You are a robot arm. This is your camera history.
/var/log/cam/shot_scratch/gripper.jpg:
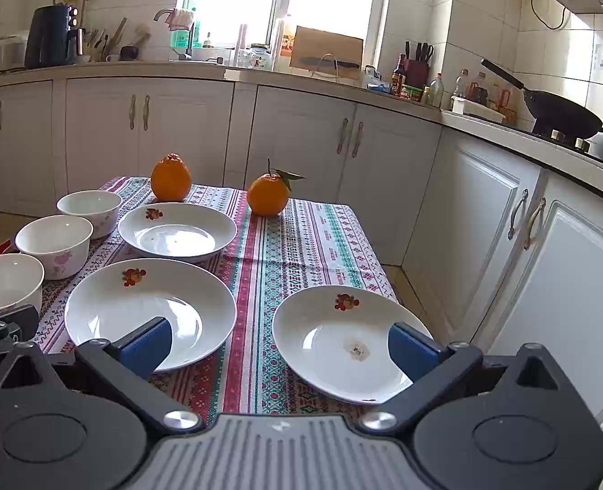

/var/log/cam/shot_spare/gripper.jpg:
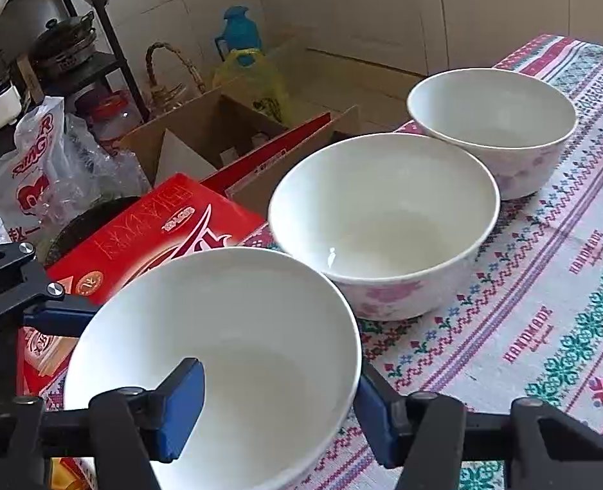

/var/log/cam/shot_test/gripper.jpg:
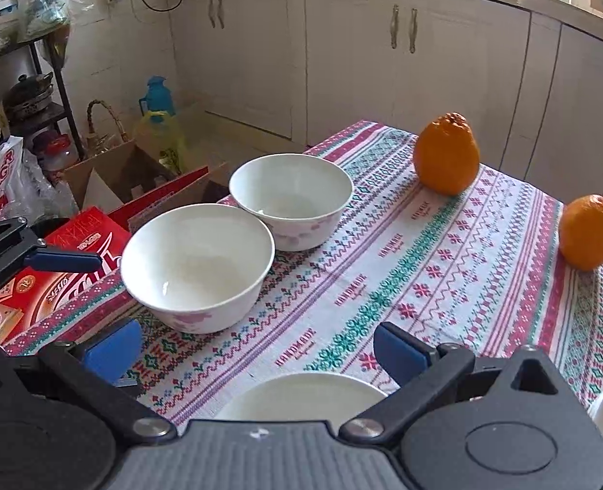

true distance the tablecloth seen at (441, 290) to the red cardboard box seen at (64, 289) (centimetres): 50
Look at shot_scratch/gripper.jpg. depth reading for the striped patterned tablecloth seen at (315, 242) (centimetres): 60
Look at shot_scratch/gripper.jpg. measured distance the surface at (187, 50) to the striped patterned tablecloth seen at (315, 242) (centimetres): 134
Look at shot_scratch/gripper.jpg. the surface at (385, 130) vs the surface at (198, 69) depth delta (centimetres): 18
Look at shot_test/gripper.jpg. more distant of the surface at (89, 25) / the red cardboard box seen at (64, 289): surface at (89, 25)
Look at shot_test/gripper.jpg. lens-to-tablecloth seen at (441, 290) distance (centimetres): 30
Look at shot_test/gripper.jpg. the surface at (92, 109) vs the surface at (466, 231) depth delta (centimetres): 100
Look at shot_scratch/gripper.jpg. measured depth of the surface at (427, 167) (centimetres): 133
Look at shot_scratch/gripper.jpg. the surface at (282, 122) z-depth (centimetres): 123
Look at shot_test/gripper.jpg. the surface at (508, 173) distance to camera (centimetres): 96
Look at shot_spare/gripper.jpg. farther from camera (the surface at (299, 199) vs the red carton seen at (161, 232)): red carton seen at (161, 232)
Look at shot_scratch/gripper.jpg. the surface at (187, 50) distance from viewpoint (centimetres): 137
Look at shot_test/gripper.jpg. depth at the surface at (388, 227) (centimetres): 36
